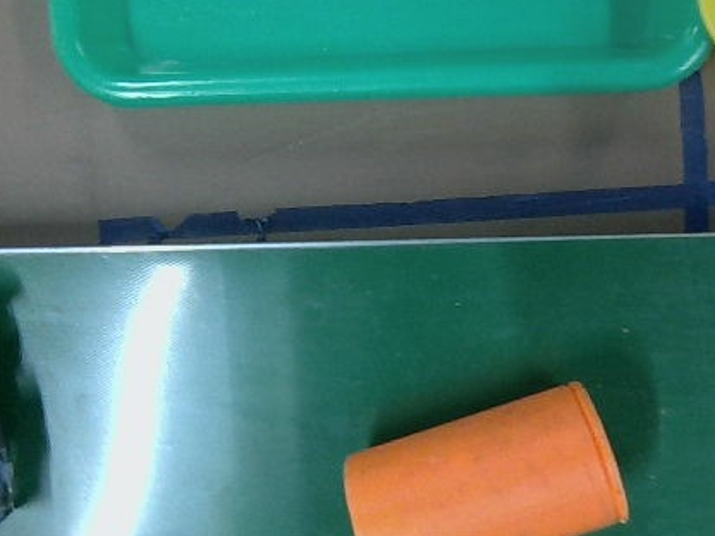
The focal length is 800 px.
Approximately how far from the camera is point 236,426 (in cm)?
27.8

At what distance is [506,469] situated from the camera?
23.7cm

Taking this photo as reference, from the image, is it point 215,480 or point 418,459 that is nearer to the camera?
point 418,459

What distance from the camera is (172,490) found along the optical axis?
281 mm

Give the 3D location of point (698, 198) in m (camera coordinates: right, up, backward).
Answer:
(0.140, 0.029, -0.321)

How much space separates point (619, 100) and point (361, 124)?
10.5cm

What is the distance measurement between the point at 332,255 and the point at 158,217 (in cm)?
10.6

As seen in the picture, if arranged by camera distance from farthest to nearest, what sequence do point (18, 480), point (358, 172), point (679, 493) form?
point (358, 172) → point (18, 480) → point (679, 493)

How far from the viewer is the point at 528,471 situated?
0.236 metres

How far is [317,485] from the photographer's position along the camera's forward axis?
0.277m

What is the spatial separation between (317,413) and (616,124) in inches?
6.60

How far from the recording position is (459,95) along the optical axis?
0.304 metres

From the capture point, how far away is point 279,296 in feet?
0.894

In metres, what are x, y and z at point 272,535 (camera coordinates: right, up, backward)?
(-0.030, -0.094, -0.279)

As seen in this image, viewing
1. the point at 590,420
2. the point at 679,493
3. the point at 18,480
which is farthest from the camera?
the point at 18,480

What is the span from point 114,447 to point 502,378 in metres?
0.137

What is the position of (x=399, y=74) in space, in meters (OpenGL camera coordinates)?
(0.016, 0.072, -0.304)

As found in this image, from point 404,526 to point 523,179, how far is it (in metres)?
0.154

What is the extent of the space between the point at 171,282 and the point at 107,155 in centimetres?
9.4

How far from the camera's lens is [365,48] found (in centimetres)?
32.8

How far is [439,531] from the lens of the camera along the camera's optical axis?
24.0 cm

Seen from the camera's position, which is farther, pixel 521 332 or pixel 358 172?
pixel 358 172

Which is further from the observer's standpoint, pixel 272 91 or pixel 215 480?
pixel 272 91
